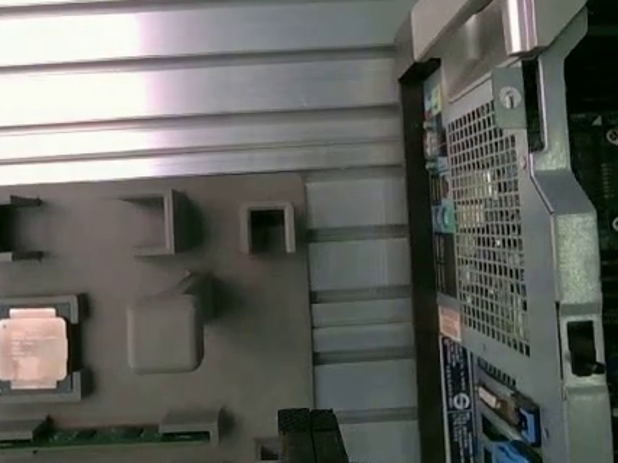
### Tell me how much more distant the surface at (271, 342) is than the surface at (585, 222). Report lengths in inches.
6.2 inches

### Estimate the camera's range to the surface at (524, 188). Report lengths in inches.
9.2 inches

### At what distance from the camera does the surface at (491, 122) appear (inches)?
10.3 inches

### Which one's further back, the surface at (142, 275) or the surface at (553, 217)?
the surface at (142, 275)

